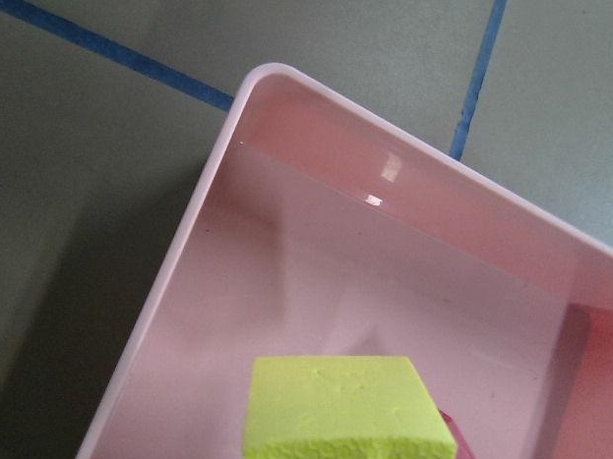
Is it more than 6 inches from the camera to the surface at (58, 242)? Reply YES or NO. YES
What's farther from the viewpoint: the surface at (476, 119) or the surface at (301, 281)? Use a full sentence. Between the surface at (476, 119) and the surface at (301, 281), the object deeper in the scene is the surface at (476, 119).
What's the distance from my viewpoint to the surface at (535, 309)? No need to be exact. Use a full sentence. The range from the camera to the surface at (535, 309) is 13 inches.
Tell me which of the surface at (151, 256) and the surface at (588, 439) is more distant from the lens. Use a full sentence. Of the surface at (151, 256) and the surface at (588, 439), the one with the larger depth is the surface at (588, 439).
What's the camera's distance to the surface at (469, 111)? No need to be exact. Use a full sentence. The surface at (469, 111) is at a depth of 13 inches.
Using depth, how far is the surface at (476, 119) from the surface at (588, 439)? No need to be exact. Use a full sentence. The Euclidean distance from the surface at (476, 119) to the surface at (588, 439) measures 9 inches.
